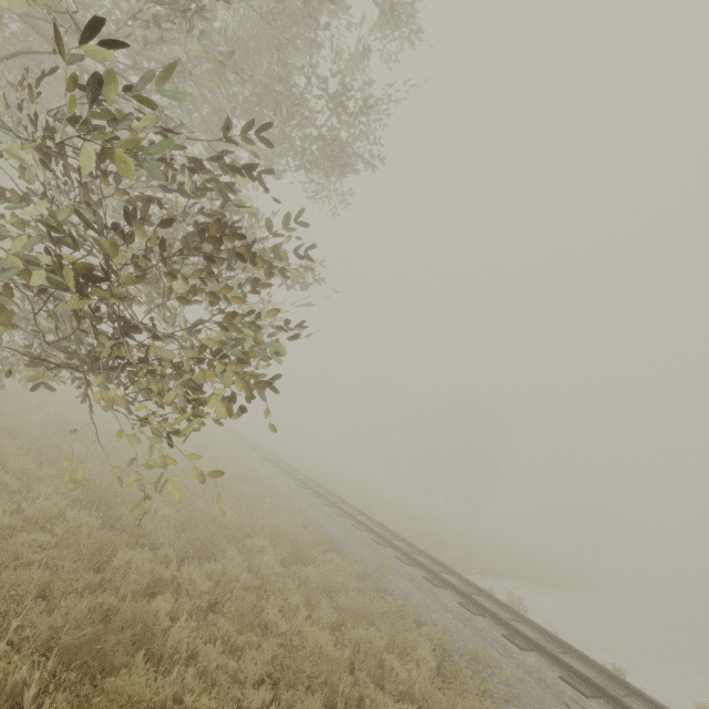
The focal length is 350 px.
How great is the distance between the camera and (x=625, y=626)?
74.9 ft

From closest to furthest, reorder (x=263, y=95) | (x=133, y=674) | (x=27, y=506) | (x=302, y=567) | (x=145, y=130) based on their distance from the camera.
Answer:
(x=145, y=130)
(x=133, y=674)
(x=27, y=506)
(x=263, y=95)
(x=302, y=567)

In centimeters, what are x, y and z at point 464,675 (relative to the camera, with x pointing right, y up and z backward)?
(177, -516, -570)

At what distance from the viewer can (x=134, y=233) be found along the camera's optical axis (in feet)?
9.91

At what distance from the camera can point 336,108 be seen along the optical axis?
6.77 meters

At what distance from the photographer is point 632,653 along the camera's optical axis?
53.0 ft

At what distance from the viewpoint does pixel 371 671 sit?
5.43 metres

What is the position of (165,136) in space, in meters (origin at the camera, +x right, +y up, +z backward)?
(-1.57, 1.81, -2.95)

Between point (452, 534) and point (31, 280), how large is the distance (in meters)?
27.4

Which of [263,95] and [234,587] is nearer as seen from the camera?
[234,587]

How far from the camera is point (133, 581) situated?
5.19 meters

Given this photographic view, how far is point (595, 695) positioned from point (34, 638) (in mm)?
8869

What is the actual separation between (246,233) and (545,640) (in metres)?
11.6

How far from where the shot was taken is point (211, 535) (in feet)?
22.4

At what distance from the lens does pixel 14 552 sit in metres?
4.35

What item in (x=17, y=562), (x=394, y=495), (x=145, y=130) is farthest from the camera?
(x=394, y=495)

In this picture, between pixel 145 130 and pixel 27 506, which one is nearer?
pixel 145 130

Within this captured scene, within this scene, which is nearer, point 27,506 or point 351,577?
point 27,506

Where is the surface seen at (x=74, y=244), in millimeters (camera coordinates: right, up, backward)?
(-2175, 857, -2756)

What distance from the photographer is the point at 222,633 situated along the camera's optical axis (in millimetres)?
4895

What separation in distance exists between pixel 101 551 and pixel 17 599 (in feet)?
4.69
